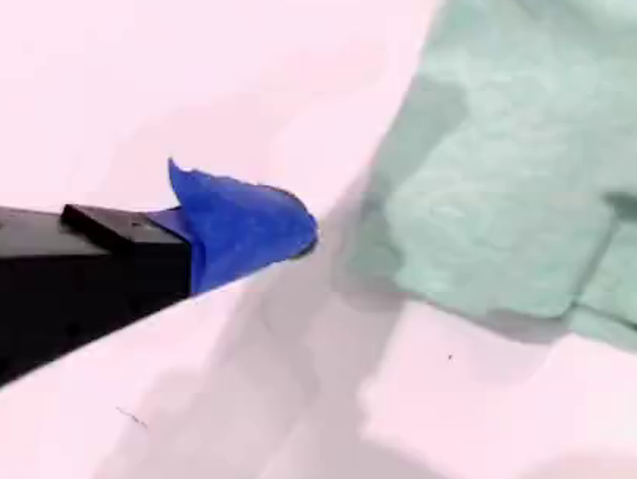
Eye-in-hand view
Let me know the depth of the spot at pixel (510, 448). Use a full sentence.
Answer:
As far as I can tell, the spot at pixel (510, 448) is 13.6 centimeters from the camera.
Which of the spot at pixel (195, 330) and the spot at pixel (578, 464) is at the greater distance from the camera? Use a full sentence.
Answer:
In this photo, of the spot at pixel (195, 330) and the spot at pixel (578, 464), the more distant one is the spot at pixel (195, 330).
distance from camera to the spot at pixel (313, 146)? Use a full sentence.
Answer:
The camera is separated from the spot at pixel (313, 146) by 20.1 centimeters.
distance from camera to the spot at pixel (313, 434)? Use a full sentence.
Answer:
The spot at pixel (313, 434) lies at roughly 16.8 centimeters from the camera.
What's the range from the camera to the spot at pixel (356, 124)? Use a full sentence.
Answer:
The picture puts the spot at pixel (356, 124) at a depth of 19.3 centimeters.
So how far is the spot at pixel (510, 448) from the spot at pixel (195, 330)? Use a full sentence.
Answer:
The distance of the spot at pixel (510, 448) from the spot at pixel (195, 330) is about 10.3 centimeters.
